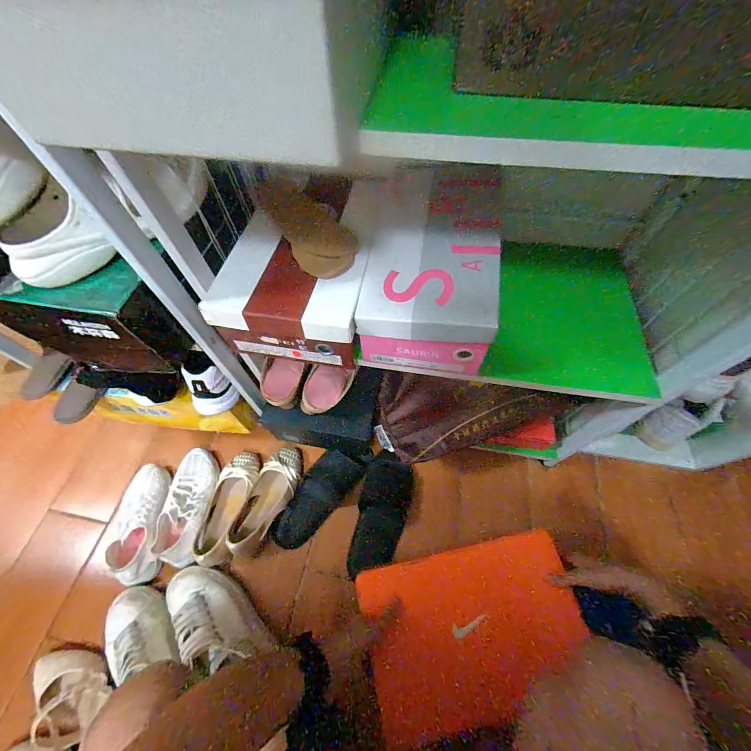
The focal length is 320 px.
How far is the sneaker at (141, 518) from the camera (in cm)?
67.2
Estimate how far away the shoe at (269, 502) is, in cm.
69.6
